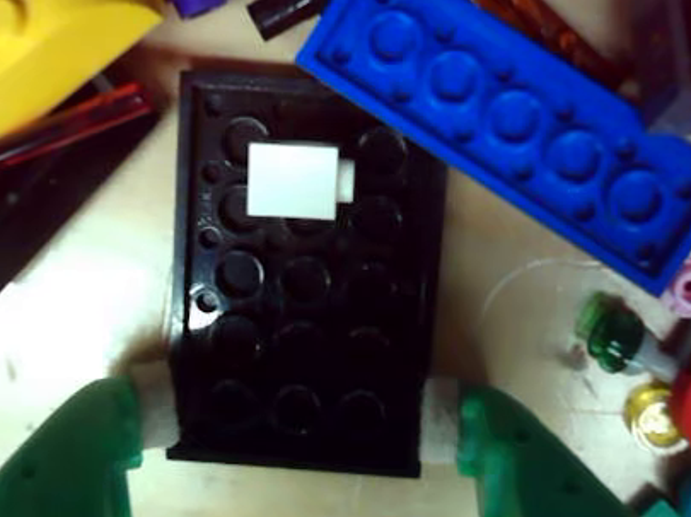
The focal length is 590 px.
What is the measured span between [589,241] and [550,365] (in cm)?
2.7

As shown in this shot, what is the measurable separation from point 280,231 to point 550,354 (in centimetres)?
5.1

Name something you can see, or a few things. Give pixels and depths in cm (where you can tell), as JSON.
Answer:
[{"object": "small white block", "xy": [294, 180], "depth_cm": 8.4}, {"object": "yellow brick", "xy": [16, 12]}, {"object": "blue brick", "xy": [517, 116], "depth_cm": 8.6}, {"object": "black studded plate", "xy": [304, 277], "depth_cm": 9.3}]

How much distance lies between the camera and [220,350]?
9.4 cm

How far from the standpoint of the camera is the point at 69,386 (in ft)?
0.324

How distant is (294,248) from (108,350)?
0.121ft

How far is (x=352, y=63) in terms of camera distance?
0.084m

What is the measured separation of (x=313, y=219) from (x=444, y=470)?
50mm

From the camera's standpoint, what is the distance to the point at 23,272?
0.314 feet

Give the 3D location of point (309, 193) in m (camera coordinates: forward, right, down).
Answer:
(0.084, -0.005, -0.009)

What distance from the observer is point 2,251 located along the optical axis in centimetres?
8.8

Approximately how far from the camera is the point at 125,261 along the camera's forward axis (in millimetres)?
97

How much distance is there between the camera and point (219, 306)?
0.093 metres

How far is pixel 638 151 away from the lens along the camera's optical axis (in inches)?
3.38

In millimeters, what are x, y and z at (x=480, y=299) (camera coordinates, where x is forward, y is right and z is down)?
(101, 23, 7)
